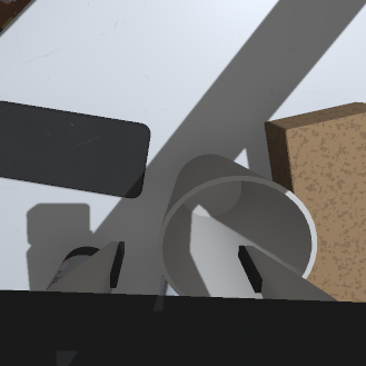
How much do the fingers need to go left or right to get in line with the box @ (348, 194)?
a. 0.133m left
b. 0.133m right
b. 0.133m right
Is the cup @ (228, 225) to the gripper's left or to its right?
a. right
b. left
a. right
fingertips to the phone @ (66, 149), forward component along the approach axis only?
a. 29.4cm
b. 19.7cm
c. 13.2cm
c. 13.2cm
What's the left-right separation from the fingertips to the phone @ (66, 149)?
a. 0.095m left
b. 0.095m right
a. 0.095m left
